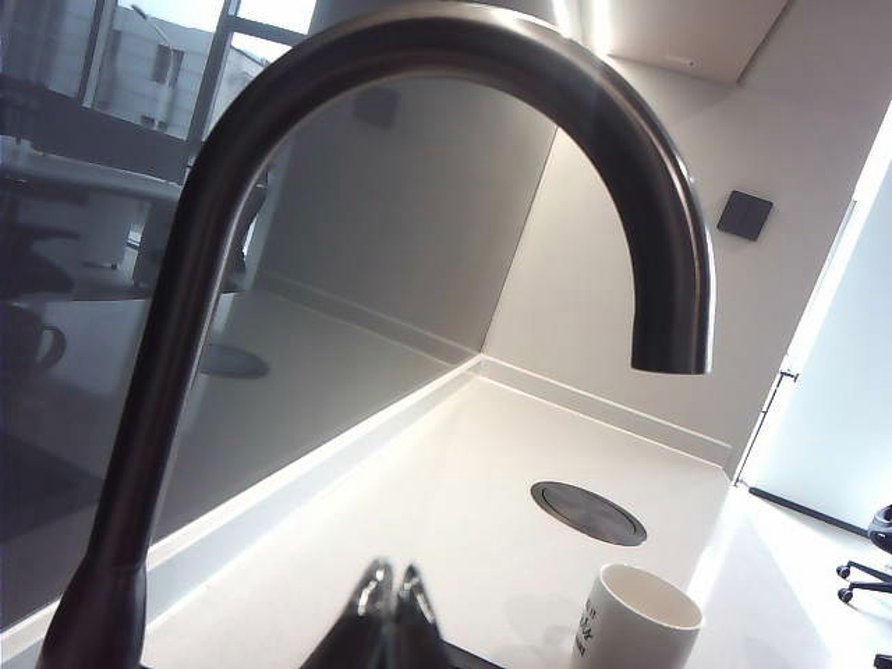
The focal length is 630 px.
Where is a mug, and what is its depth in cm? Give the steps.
Pixel: (634, 620)
Edges: (581, 616), (701, 616)
Apparent size = 701 - 581 = 120 px
Physical size ~ 9.4 cm
Distance = focal length * physical size / apparent size = 630 * 9.4 / 120 = 49.4 cm
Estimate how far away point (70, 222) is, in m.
0.302
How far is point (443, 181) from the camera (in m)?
0.809
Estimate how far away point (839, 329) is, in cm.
317.8
